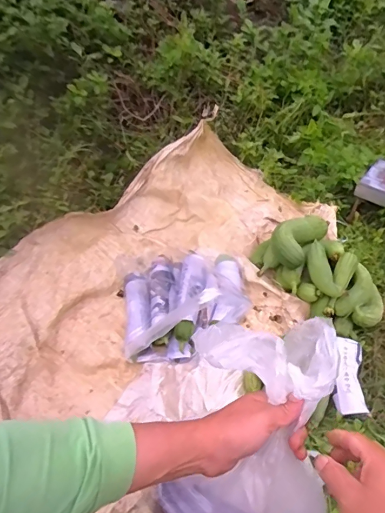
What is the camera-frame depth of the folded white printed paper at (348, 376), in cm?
90.2
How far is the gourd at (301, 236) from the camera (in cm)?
105.3
